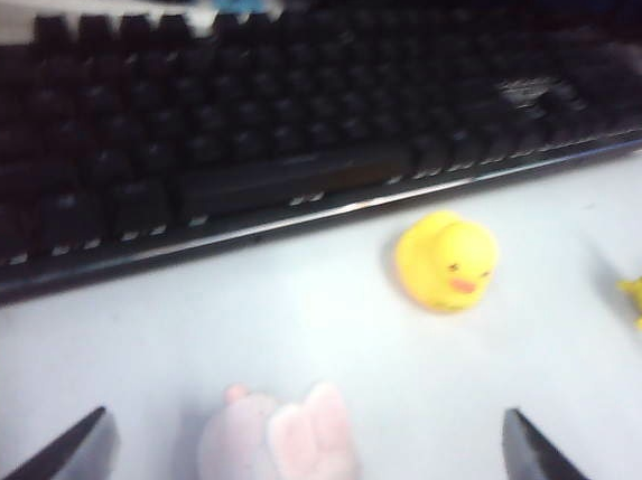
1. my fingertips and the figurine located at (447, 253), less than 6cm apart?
No
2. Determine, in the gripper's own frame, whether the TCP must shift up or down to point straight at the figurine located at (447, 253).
Down
